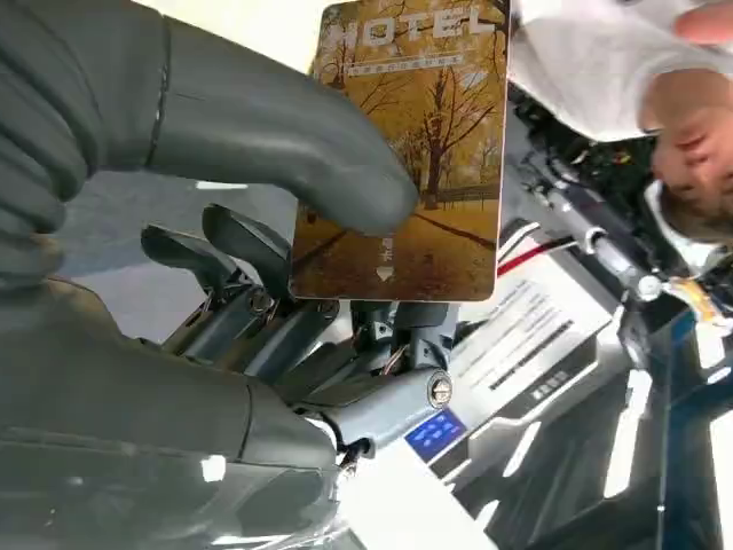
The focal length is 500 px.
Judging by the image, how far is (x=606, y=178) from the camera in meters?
1.893

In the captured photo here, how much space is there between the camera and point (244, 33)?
0.428 m

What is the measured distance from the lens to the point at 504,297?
6.545 m

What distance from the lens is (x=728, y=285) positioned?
180.3 centimetres
